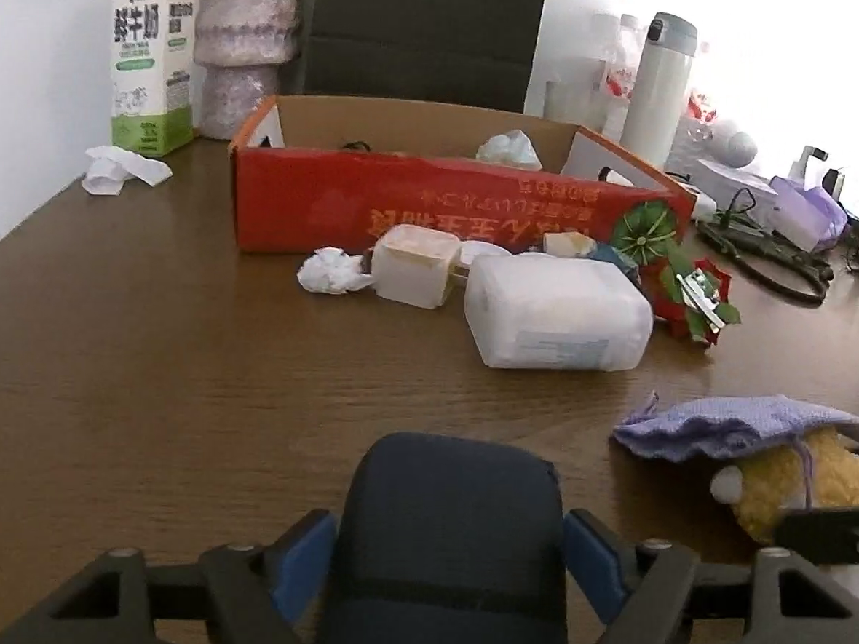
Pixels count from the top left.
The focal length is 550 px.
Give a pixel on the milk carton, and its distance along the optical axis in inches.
[153, 56], 16.4 in
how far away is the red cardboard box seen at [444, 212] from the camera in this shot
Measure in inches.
13.2 in
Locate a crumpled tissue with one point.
[331, 271]
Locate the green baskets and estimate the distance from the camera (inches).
Green baskets not visible
